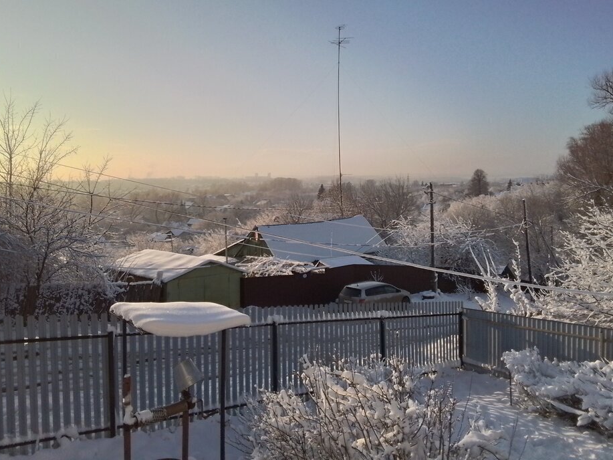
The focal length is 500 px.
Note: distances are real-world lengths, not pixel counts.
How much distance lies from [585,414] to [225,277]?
1209cm

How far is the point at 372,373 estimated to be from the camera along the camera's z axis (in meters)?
4.98

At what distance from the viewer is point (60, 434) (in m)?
5.12

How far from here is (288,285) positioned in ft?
60.6

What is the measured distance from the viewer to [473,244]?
2731 centimetres

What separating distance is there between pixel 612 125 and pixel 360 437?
101ft

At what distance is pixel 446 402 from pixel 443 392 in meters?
0.56

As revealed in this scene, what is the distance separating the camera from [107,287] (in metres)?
13.3

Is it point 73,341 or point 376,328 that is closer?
point 73,341

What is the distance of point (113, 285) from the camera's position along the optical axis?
44.4 ft

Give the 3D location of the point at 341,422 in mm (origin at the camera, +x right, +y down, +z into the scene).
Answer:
(271, 1506, 3900)

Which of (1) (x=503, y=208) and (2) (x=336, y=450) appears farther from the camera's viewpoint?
(1) (x=503, y=208)

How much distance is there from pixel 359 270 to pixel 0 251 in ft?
44.2

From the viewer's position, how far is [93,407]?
17.8ft

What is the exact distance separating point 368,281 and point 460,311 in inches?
378

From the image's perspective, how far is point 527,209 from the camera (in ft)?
151

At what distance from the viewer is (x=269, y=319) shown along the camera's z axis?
695 cm

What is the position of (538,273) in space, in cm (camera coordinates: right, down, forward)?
(1508, 285, 3266)

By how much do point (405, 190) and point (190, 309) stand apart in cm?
4867

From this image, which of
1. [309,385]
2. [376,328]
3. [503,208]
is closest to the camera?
[309,385]

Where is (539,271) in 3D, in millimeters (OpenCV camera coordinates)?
(15141, 2679, 32696)

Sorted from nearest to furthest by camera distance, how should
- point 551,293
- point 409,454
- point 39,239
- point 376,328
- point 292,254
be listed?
point 409,454, point 376,328, point 551,293, point 39,239, point 292,254

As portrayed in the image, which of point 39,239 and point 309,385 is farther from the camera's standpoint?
point 39,239
